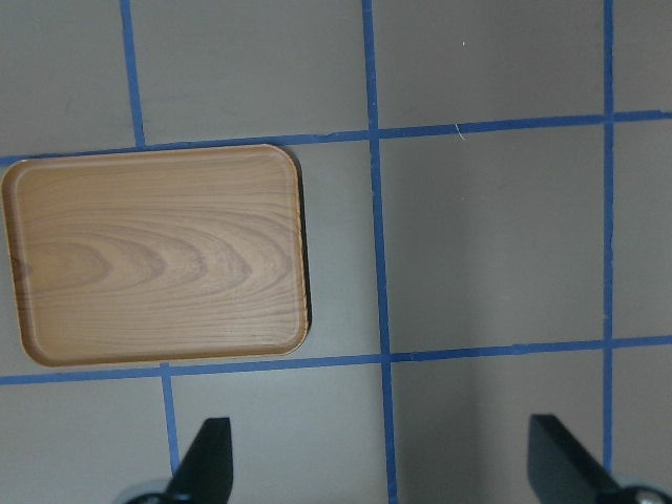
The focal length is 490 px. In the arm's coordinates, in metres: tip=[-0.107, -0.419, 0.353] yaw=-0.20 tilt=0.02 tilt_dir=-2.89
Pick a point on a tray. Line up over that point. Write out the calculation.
Tray: at (152, 256)
Spot straight below the gripper: (355, 269)
Gap right in the picture ≈ -0.215 m
Gap up in the picture ≈ 0.017 m
Picture right, in the arm's axes = (cos(yaw), sin(yaw)) = (cos(-0.20), sin(-0.20)) = (0.980, -0.199)
Picture up, in the arm's axes = (-sin(yaw), cos(yaw)) = (0.199, 0.980)
Move = gap right × picture right + gap up × picture up = -0.215 × (0.980, -0.199) + 0.017 × (0.199, 0.980) = (-0.207, 0.059) m
Target = tip + move = (-0.107, -0.419) + (-0.207, 0.059) = (-0.314, -0.360) m
Distance to move = √((-0.207)² + 0.059²) = 0.215 m
Lined up before moving (within 0.02 m)? 0.215 ≥ 0.02, so no
